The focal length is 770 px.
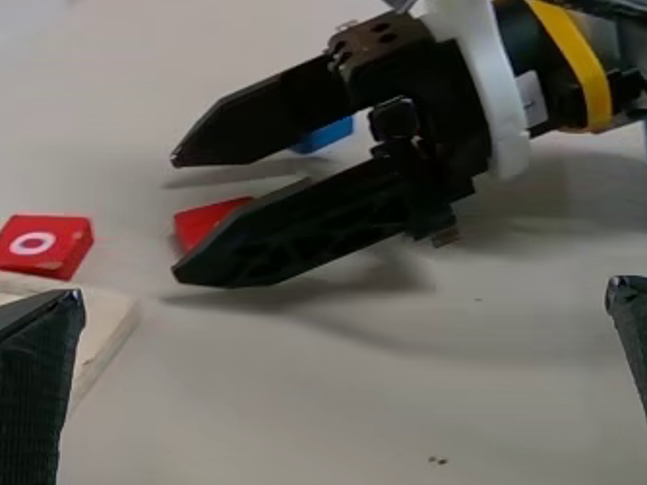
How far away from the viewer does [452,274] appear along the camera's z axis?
263 millimetres

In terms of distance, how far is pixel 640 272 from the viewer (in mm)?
263

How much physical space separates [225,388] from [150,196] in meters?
0.119

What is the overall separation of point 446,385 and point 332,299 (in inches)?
2.02

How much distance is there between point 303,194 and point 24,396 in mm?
164

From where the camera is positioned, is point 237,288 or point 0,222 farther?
point 0,222

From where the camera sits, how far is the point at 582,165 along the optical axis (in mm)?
327

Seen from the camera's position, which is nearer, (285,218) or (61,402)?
(61,402)

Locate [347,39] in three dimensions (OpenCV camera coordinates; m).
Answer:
(0.008, -0.069, 0.264)

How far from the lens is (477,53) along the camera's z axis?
0.771 ft

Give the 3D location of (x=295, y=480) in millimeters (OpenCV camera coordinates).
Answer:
(-7, 60, 190)

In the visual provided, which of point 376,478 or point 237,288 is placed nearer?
point 376,478

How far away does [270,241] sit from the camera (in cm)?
23.9

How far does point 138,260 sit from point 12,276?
44mm

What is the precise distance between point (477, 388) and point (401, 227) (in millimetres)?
57

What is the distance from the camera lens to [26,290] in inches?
10.00

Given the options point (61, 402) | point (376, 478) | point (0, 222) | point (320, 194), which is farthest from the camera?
point (0, 222)

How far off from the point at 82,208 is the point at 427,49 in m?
0.152

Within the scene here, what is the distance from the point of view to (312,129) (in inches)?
12.06

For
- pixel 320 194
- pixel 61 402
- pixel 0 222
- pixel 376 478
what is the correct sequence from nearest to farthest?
pixel 61 402 < pixel 376 478 < pixel 320 194 < pixel 0 222

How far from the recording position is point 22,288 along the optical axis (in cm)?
25.5

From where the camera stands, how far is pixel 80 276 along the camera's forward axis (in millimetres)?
267

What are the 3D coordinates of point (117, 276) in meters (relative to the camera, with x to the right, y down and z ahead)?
(-0.072, 0.012, 0.266)
